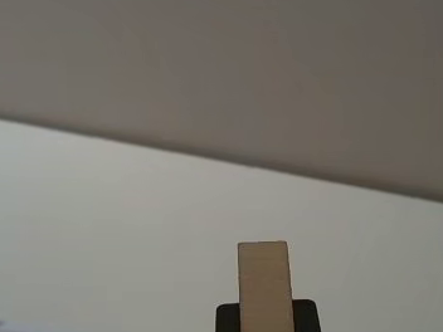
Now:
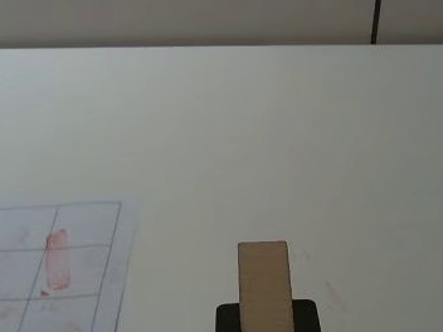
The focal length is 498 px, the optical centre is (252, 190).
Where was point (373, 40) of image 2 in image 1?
out of view
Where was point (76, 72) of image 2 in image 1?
[250, 201]
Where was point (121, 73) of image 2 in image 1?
[298, 213]
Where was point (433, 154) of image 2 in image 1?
out of view
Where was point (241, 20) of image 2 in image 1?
[426, 174]
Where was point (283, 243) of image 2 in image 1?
moved
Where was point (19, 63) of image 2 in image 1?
[190, 177]
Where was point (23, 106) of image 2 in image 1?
[195, 232]
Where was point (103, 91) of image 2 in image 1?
[280, 231]
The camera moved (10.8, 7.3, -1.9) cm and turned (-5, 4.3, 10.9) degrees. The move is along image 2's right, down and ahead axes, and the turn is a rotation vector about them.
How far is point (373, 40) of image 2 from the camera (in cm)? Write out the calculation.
Same point in image 1: out of view, so can't triangulate
Depth: about 41.9 cm
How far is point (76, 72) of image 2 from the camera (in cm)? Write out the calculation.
Same point in image 1: (250, 201)
Lens distortion: small
With the camera's turn undone = (250, 201) rotated by (5, -4.3, -10.9) degrees = (211, 161)
Shift in x = 211 - 76 = 135 px
Pixels from centre = 211 - 252 = -41 px
Depth = (focal length * move right - pixels from centre * move ahead) / shift = (498 * 10.8 - (-41) * (-1.9)) / 135 = (5378.4 - 77.9) / 135 = 5300.5 / 135 = 39.3 cm
